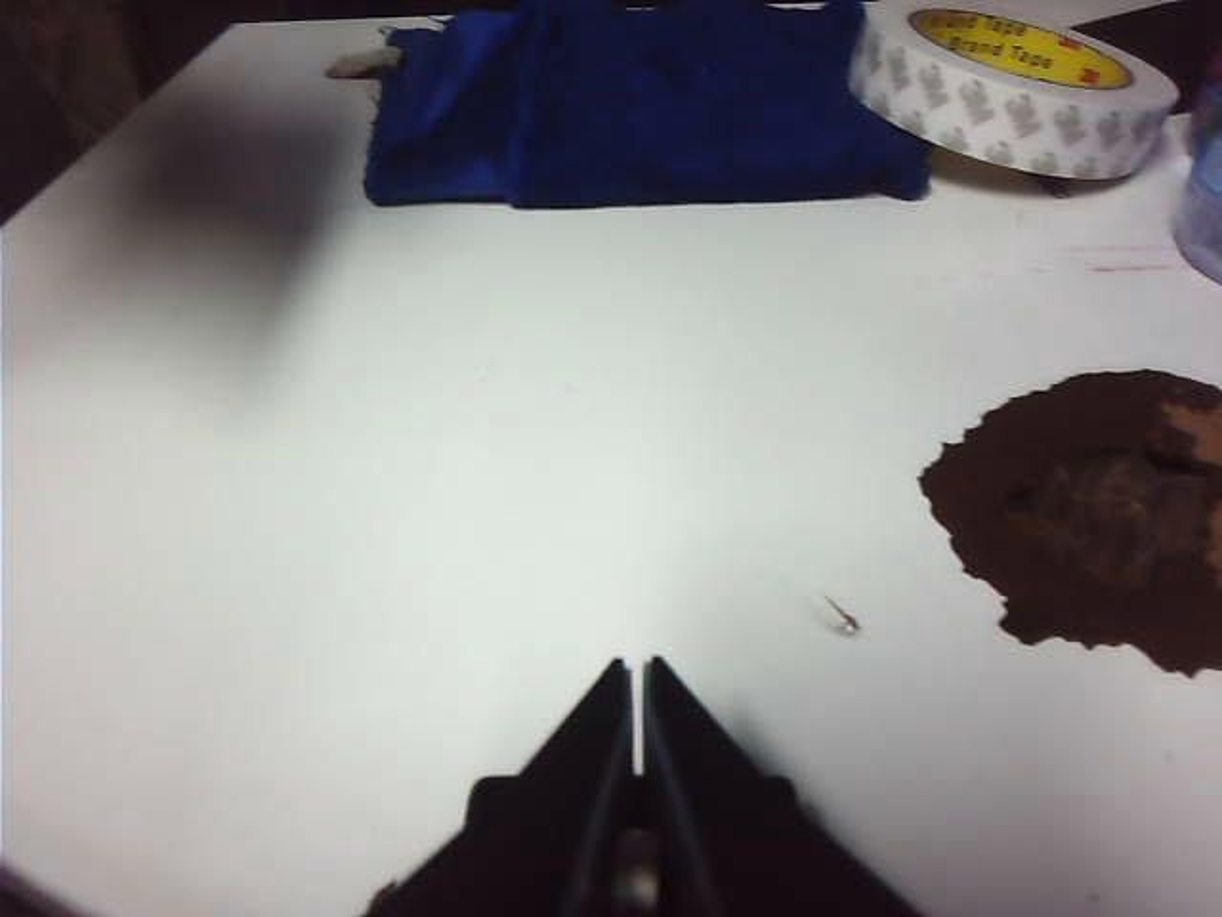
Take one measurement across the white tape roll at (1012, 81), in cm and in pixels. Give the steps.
True span ≈ 11.0 cm
Edges: (861, 36), (1153, 142)
Span in the image = √((1153 - 861)² + (142 - 36)²) = 311 px
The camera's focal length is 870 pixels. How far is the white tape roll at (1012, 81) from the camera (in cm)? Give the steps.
Distance from the camera = focal length × true span / span in the image = 870 × 11.0 / 311 = 30.8 cm
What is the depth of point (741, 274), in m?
0.28
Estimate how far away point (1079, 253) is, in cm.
28.5
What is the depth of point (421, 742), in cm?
16.1
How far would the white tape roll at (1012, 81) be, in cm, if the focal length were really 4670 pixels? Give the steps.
Distance from the camera = focal length × true span / span in the image = 4670 × 11.0 / 311 = 165.2 cm
